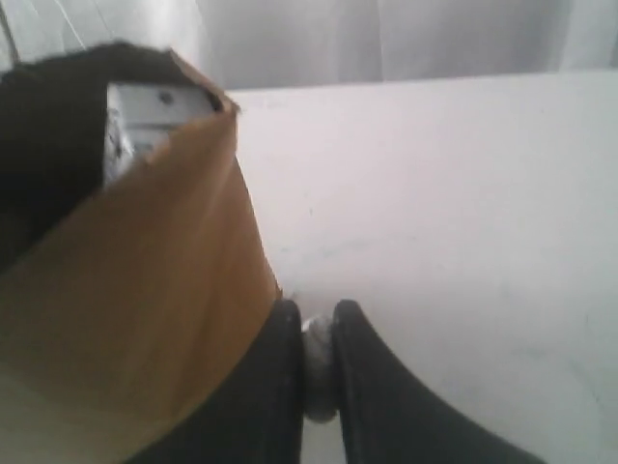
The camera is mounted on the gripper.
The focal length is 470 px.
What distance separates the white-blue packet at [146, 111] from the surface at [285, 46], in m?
0.527 m

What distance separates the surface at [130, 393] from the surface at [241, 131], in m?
0.423 m

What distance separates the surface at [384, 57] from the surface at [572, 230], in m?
0.373 m

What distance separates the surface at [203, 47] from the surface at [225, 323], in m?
0.531 m

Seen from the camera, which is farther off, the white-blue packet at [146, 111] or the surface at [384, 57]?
The surface at [384, 57]

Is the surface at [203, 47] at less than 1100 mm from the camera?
Yes

